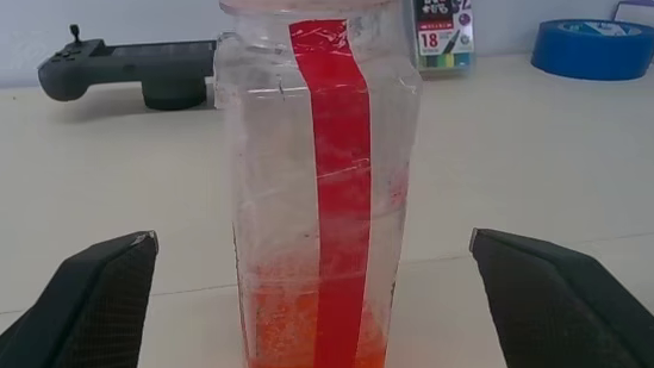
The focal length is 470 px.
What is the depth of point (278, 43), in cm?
10.1
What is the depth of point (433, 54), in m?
0.515
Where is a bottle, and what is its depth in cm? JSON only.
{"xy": [318, 82], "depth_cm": 9.5}
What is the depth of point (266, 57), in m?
0.100
